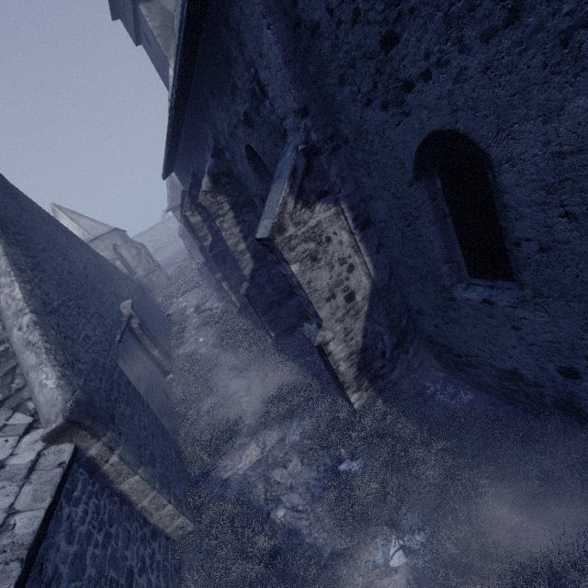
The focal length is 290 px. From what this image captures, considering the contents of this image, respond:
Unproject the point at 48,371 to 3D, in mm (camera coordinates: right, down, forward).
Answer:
(-3850, 1216, 4605)

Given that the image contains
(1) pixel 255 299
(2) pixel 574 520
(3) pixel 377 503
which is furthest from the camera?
(1) pixel 255 299

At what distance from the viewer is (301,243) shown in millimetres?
4441

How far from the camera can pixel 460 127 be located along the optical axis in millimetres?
2799

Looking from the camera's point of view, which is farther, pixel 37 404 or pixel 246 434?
pixel 246 434

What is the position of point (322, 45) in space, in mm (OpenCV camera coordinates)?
(339, -3003, 3553)

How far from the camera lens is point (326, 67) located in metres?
3.69

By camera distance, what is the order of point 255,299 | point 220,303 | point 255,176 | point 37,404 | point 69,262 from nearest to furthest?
1. point 37,404
2. point 255,176
3. point 255,299
4. point 69,262
5. point 220,303

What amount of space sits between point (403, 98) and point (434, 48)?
52 cm

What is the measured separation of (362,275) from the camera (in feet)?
16.3

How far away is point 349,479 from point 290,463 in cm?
142

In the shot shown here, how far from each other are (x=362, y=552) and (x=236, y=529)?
6.58 ft

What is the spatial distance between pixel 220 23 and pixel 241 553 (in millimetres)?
7849

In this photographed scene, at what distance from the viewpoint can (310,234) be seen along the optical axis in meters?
4.47

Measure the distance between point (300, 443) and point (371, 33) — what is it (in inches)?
247

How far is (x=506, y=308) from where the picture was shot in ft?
11.8

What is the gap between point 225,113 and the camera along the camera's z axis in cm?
604

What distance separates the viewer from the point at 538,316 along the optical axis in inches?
130

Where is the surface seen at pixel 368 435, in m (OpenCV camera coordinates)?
(1.28, 2.42, 5.02)

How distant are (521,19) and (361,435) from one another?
534cm

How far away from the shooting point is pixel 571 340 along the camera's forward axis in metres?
3.15

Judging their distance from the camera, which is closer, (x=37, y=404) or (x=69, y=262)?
(x=37, y=404)

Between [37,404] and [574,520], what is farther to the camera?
[37,404]
